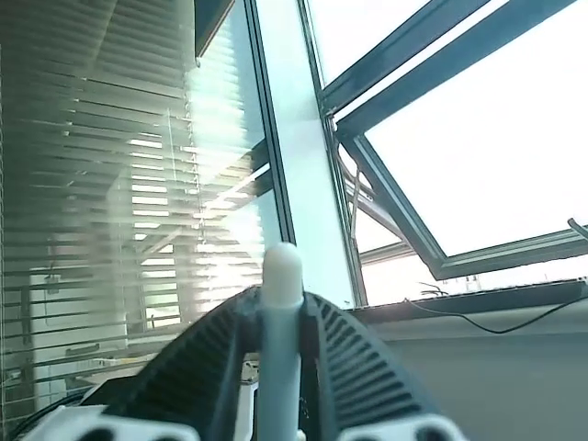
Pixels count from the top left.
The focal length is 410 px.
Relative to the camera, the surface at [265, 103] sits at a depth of 1.062 m.
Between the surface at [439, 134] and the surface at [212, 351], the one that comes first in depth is the surface at [212, 351].
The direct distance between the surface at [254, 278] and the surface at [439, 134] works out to 0.583 m.
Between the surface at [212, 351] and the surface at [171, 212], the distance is 0.789 m.
